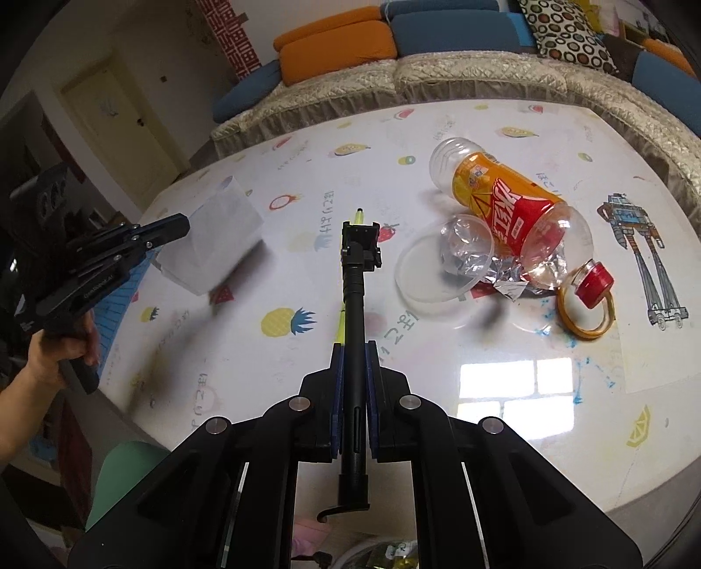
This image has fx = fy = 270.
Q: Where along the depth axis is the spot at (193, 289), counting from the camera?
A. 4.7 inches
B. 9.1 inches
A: B.
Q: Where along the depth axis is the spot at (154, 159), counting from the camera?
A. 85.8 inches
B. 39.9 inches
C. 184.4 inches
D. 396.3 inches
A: A.
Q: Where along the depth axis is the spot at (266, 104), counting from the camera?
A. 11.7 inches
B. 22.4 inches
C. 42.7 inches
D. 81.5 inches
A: C.
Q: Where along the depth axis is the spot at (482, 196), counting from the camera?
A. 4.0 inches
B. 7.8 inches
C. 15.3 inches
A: B.
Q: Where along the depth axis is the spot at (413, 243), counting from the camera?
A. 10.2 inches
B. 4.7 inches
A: A.
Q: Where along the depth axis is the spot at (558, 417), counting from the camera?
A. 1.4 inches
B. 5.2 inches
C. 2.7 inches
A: B.
